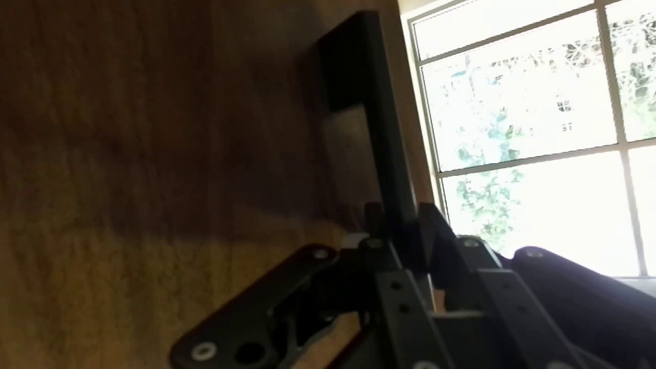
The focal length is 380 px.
The segment joining the handle at x=385, y=138 and the door at x=169, y=154 has a length of 8 centimeters.
Of the handle at x=385, y=138 and the door at x=169, y=154, nearest the camera position is the door.
As the crow flies, the spot at pixel x=9, y=181 to the spot at pixel x=506, y=211 is 289 centimeters.
The image puts the spot at pixel x=226, y=292 at a depth of 13 centimeters.
Between the spot at pixel x=619, y=228 and the spot at pixel x=449, y=36, the object deeper in the scene is the spot at pixel x=449, y=36.
The depth of the spot at pixel x=506, y=211 minus the depth of the spot at pixel x=9, y=181 comes out to 257 centimeters.
Between the spot at pixel x=483, y=210 and the spot at pixel x=192, y=339, the one closer to the camera is the spot at pixel x=192, y=339.
The real-world distance between the spot at pixel x=483, y=210 and the spot at pixel x=449, y=36 is approximately 129 centimeters.
